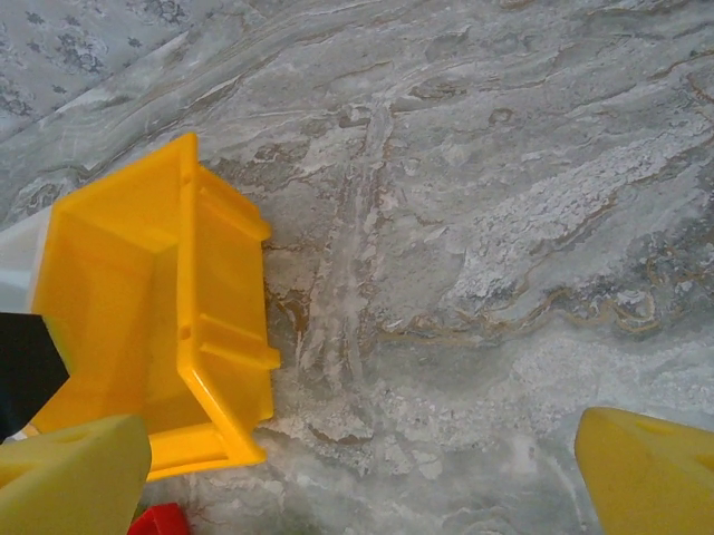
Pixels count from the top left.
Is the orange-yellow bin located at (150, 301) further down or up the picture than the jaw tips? Up.
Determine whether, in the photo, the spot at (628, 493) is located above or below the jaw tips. Below.
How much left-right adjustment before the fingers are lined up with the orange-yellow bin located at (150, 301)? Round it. Left: 15 cm.
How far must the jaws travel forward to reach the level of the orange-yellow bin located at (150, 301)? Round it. 21 cm.
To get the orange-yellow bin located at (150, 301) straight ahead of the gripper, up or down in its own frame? Down.
